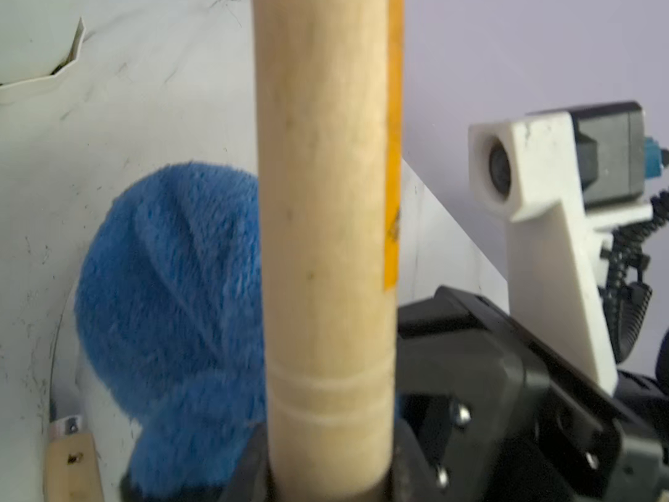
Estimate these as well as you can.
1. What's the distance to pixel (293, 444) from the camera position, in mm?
Roughly 67 mm
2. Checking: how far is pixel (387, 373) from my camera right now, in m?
Roughly 0.068 m
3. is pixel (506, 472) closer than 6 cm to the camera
No
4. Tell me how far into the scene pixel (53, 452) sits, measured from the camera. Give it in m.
Roughly 0.204 m
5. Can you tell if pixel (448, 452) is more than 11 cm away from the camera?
Yes
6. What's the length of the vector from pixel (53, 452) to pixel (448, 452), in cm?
Roughly 18.2 cm
